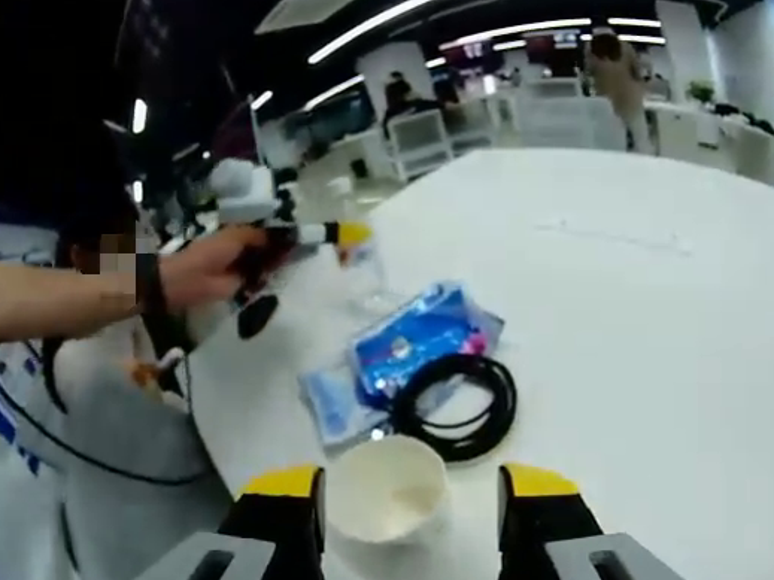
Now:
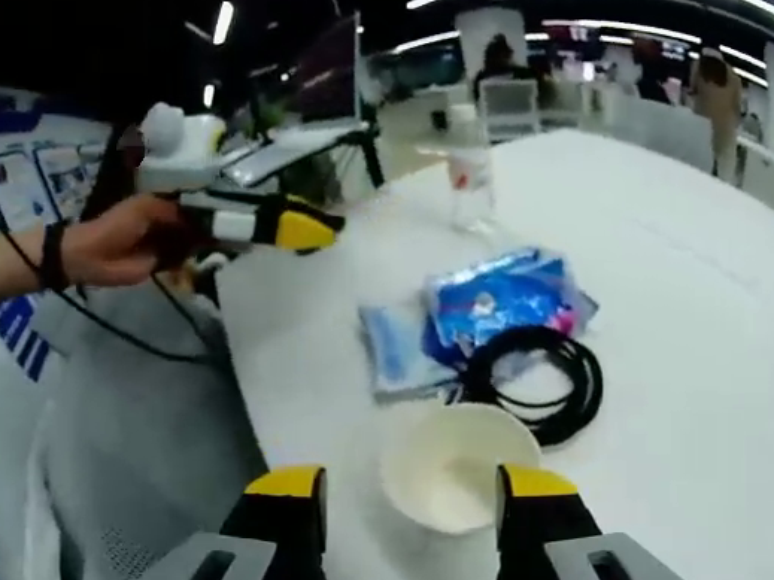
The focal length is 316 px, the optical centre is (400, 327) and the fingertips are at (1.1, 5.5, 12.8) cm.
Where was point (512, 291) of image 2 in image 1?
[423, 329]
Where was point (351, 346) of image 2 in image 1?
[299, 413]
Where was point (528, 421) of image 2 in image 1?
[455, 440]
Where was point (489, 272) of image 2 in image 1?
[399, 318]
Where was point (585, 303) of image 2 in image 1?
[491, 322]
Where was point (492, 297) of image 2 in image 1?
[407, 340]
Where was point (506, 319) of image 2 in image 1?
[422, 356]
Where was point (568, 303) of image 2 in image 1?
[476, 326]
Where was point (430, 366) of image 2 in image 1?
[365, 413]
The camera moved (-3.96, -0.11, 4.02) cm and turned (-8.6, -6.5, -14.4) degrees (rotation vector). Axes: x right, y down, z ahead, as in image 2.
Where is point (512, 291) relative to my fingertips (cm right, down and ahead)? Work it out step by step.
In image 1: (423, 329)
Lens distortion: too large to triangulate
Estimated depth: about 27.6 cm
Right of the camera: about 10.2 cm
Down from the camera: about -3.3 cm
Offset = (right, down, depth) - fingertips = (10.2, -3.3, 27.6) - (1.1, 5.5, 12.8) = (9.1, -8.8, 14.8) cm
Is that point where the fingertips would close? no
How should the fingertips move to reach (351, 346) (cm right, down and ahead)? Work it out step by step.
In image 1: (299, 413)
Lens distortion: too large to triangulate
Estimated depth: about 31.0 cm
Right of the camera = (x - centre x) * depth / focal length = (351 - 400) * 31.0 / 316 = -4.8 cm
Down from the camera = (y - centre y) * depth / focal length = (346 - 327) * 31.0 / 316 = 1.9 cm
Offset = (right, down, depth) - fingertips = (-4.8, 1.9, 31.0) - (1.1, 5.5, 12.8) = (-5.9, -3.6, 18.2) cm
Is that point where the fingertips would close? no
